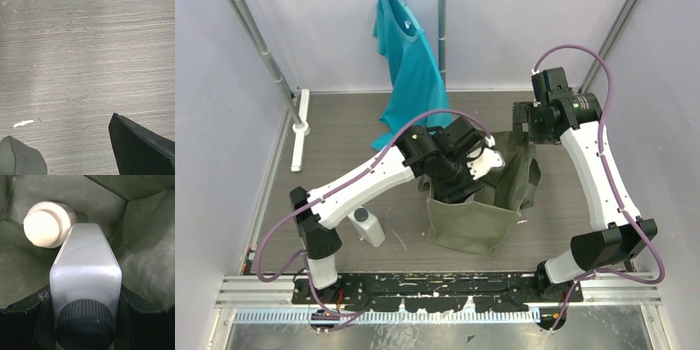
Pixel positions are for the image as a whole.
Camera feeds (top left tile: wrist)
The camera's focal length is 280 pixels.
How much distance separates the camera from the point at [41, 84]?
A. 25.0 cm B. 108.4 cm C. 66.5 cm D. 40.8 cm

D

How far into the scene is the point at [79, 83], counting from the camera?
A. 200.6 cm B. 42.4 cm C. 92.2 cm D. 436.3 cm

B

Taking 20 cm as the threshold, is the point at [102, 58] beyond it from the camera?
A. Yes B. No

A

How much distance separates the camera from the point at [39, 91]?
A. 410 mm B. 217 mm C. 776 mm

A

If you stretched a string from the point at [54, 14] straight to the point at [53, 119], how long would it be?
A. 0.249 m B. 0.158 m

B

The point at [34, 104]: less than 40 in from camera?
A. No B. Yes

B

